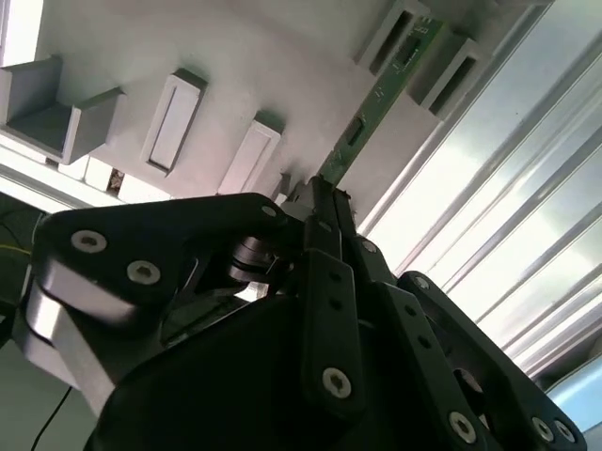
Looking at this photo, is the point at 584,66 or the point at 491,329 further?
the point at 491,329

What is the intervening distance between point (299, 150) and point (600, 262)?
0.223 m

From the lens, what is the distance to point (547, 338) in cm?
29.4

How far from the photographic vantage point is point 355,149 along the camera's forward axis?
16.4 cm

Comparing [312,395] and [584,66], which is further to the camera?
[584,66]

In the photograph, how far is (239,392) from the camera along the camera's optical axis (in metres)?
0.064

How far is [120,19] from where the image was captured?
0.186 m

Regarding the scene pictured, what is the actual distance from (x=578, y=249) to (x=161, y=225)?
274 millimetres

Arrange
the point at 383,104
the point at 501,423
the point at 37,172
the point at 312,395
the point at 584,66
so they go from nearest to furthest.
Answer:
1. the point at 312,395
2. the point at 501,423
3. the point at 383,104
4. the point at 584,66
5. the point at 37,172

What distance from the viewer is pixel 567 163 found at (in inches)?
8.67

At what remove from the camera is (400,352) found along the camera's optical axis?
8.2 cm

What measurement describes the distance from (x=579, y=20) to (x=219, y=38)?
18.0 cm

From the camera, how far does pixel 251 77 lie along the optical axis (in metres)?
0.197

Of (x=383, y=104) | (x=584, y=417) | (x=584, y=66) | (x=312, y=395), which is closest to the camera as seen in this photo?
(x=312, y=395)

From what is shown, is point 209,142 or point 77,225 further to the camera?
point 209,142

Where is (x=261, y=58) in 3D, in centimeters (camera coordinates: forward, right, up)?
(19.2, -2.0, 8.5)

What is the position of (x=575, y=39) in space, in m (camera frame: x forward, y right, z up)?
(0.187, 0.140, 0.093)

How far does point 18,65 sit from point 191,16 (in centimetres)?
8.5

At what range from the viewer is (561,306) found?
276mm

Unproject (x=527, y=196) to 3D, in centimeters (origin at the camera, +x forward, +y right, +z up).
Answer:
(23.2, 14.3, 1.6)

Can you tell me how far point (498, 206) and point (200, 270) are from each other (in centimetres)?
20.6

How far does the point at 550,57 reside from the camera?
0.629ft

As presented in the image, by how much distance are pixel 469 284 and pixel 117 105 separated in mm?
259
